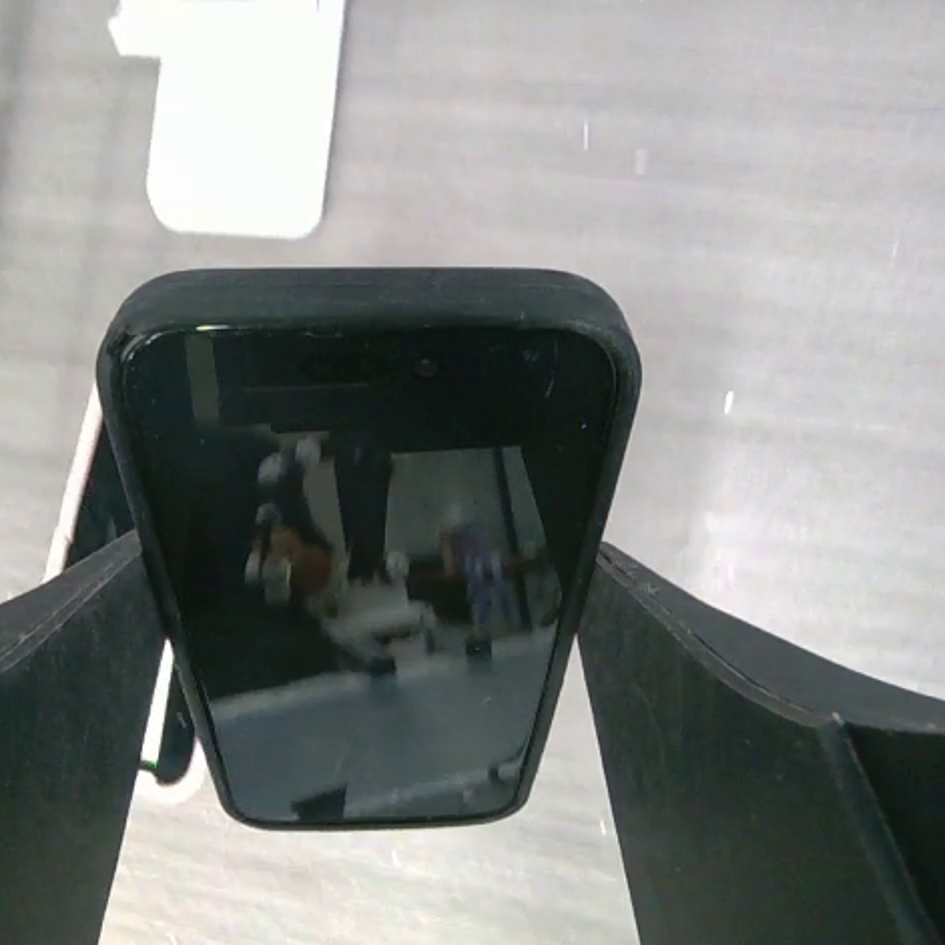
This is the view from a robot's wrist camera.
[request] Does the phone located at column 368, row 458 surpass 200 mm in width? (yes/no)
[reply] no
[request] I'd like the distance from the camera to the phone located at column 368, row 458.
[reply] 0.107 m
